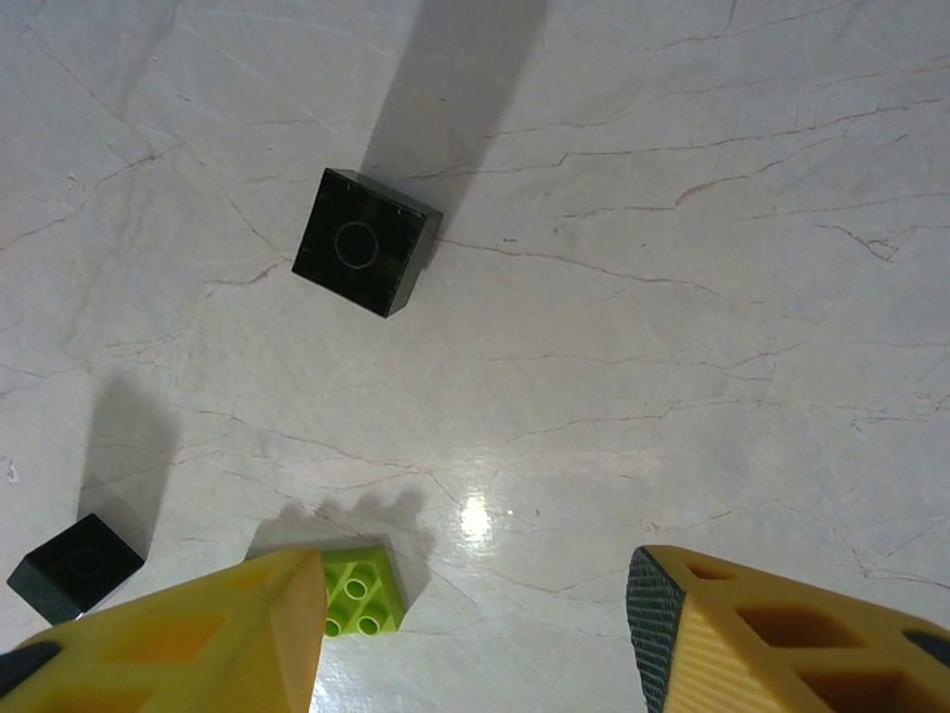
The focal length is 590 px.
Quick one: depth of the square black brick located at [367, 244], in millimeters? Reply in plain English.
The range from the camera to the square black brick located at [367, 244] is 164 mm.
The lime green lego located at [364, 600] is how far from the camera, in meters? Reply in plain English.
The z-distance from the camera to the lime green lego located at [364, 600] is 0.215 m.
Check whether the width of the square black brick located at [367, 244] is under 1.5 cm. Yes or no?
No
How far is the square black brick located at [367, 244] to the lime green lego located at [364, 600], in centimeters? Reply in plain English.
A straight line from the square black brick located at [367, 244] to the lime green lego located at [364, 600] would be 13.3 cm long.
